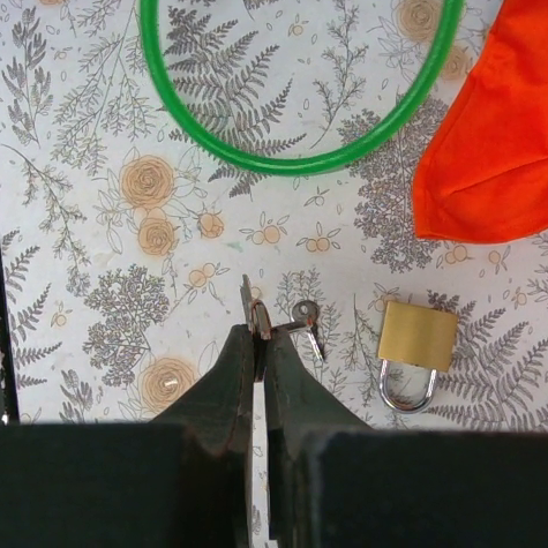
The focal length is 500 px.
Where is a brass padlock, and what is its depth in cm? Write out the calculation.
Pixel: (418, 333)
Opposite edges: (404, 412), (423, 307)
Size in the image = sqrt((423 - 404)^2 + (412 - 307)^2) = 107 px
Physical size: about 7.2 cm
Depth = focal length * physical size / size in the image = 500 * 7.2 / 107 = 33.6 cm
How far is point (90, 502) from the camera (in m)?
0.031
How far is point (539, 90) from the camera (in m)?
0.346
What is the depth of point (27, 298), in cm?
35.6
